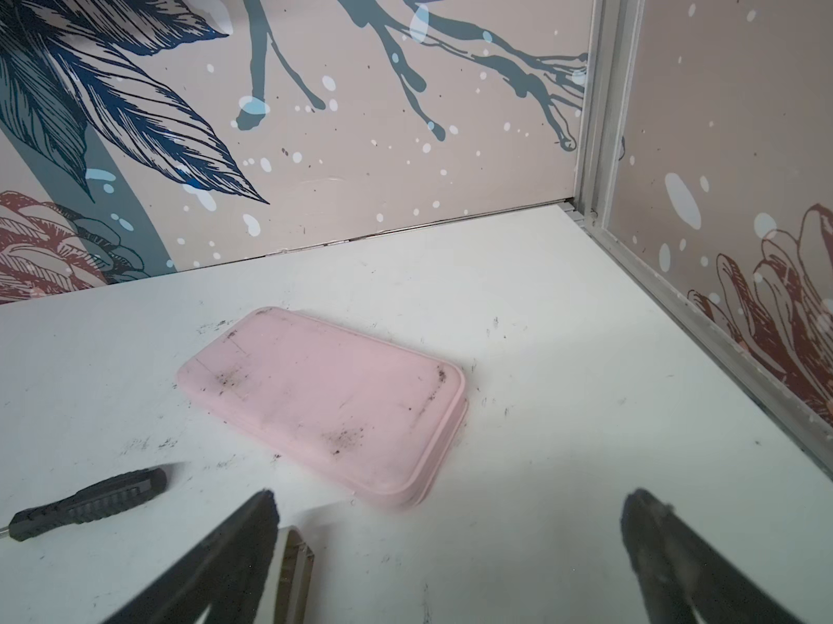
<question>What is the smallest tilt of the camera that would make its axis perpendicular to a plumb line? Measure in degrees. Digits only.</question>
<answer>38</answer>
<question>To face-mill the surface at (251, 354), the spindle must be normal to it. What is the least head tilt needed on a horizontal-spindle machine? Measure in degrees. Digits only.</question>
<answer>90</answer>
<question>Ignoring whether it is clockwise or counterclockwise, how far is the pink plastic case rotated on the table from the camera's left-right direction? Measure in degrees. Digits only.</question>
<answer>31</answer>
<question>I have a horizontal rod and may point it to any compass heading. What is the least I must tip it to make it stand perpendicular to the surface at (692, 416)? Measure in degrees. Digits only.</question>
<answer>90</answer>
